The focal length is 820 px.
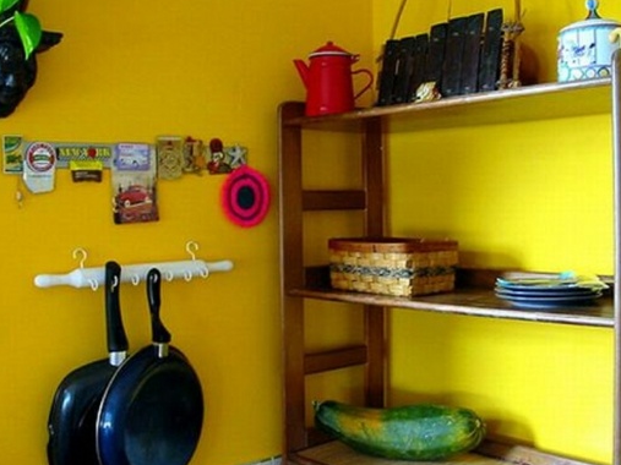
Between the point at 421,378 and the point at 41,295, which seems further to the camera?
the point at 421,378

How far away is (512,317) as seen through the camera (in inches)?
61.4

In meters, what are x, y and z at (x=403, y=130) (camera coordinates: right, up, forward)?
(0.25, 0.27, 2.17)

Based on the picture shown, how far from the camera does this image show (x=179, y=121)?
1901mm

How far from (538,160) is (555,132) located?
0.08 metres

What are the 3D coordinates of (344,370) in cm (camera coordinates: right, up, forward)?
(9, -38, 227)

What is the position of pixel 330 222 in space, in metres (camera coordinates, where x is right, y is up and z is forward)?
(0.05, 0.03, 2.23)

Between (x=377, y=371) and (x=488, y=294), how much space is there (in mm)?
533

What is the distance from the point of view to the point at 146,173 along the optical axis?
1.85m

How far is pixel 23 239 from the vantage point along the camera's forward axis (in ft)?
5.47

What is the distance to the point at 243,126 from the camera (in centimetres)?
202

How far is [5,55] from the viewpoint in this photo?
150 centimetres

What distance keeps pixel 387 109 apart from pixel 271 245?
1.61ft

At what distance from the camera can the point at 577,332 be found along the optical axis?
6.03ft

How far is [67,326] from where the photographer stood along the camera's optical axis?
1733 mm

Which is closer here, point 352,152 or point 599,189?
point 599,189

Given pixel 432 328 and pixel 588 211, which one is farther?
pixel 432 328

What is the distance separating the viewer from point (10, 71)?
4.97ft

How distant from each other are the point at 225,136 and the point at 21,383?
730 millimetres

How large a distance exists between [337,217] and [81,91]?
2.61 feet

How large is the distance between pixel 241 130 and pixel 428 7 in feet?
1.95
